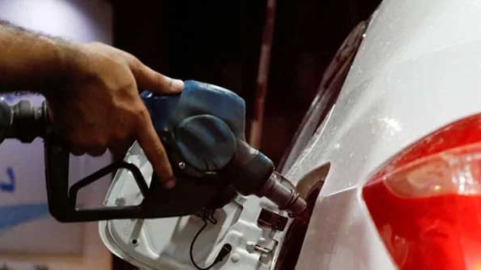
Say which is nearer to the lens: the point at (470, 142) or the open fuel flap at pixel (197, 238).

The point at (470, 142).

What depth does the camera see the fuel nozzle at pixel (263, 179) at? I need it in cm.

104.7 cm.

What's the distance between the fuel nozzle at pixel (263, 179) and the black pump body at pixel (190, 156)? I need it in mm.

75 mm.

